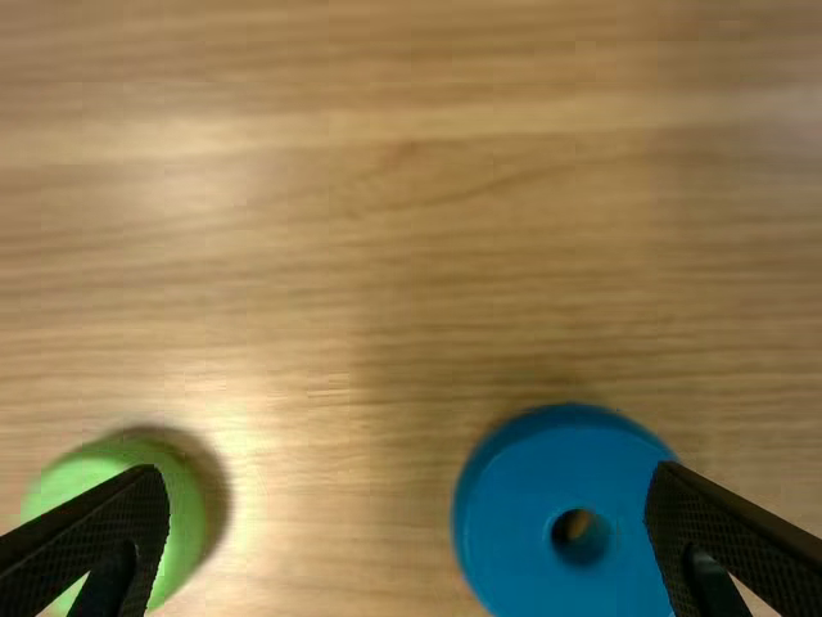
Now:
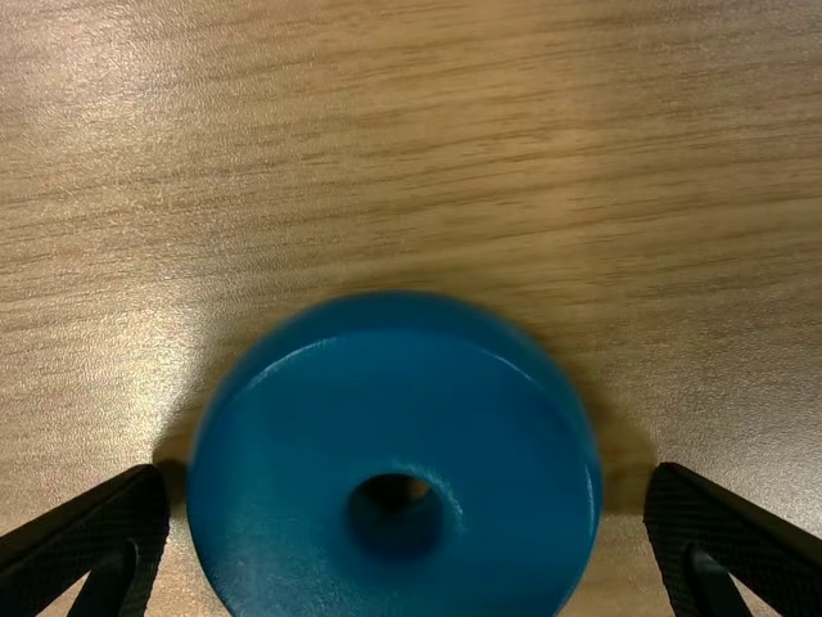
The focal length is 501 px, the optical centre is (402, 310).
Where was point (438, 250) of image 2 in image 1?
[601, 382]
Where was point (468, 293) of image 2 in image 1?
[617, 409]
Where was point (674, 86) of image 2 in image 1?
[740, 303]
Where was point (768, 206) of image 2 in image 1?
[799, 374]
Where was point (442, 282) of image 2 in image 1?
[602, 401]
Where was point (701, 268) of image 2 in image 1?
[760, 407]
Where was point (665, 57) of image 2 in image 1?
[735, 287]
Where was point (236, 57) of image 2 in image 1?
[498, 269]
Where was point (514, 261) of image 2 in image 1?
[645, 393]
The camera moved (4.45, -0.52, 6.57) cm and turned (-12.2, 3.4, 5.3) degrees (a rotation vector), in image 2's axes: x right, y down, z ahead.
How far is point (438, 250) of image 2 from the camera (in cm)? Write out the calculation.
Same point in image 1: (601, 382)
Lens distortion: small
Corrected for the turn = (601, 382) rotated by (12.2, -3.4, -5.3) degrees = (567, 258)
Parallax in x = 567 - 438 = 129 px
Pixels from centre = 567 - 402 = 165 px
Depth = (focal length * move right - pixels from centre * move ahead) / parallax = (501 * 4.45 - 165 * 6.57) / 129 = (2229.45 - 1084.05) / 129 = 1145.4 / 129 = 8.9 cm
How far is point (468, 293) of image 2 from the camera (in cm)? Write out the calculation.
Same point in image 1: (617, 409)
Lens distortion: small
Corrected for the turn = (617, 409) rotated by (12.2, -3.4, -5.3) degrees = (583, 282)
Parallax in x = 583 - 468 = 115 px
Pixels from centre = 583 - 402 = 181 px
Depth = (focal length * move right - pixels from centre * move ahead) / parallax = (501 * 4.45 - 181 * 6.57) / 115 = (2229.45 - 1189.17) / 115 = 1040.28 / 115 = 9.0 cm
